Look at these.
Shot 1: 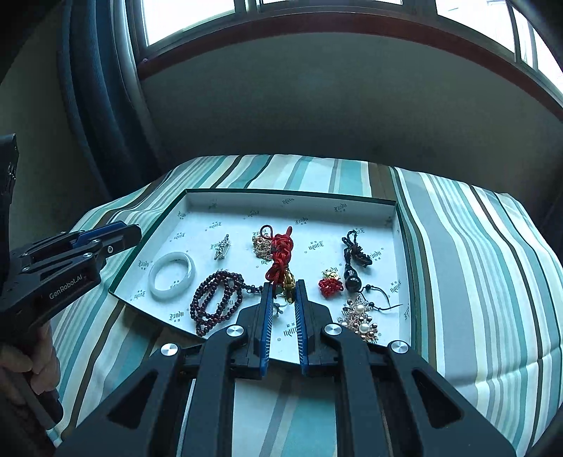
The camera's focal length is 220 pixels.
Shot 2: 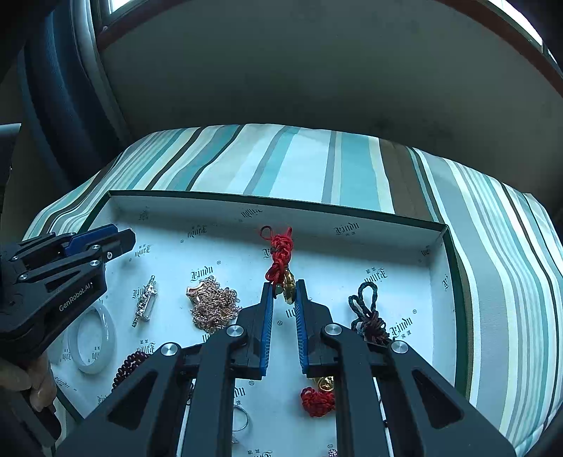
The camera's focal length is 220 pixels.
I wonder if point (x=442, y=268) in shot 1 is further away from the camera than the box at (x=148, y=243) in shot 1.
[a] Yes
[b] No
b
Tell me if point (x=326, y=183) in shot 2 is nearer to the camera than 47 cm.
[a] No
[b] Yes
b
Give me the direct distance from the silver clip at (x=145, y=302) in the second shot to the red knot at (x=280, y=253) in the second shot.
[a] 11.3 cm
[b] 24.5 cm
a
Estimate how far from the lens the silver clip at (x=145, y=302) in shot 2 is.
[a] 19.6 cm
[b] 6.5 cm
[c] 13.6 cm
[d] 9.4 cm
c
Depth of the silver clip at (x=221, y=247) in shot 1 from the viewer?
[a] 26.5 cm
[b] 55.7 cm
a
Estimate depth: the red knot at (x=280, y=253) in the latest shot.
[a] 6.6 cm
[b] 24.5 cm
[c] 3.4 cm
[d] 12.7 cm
d
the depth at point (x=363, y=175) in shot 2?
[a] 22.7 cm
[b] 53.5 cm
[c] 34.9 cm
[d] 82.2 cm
a
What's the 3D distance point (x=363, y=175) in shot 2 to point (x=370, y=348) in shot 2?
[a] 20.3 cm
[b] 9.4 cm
a
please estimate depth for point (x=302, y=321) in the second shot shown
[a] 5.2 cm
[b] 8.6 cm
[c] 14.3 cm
b
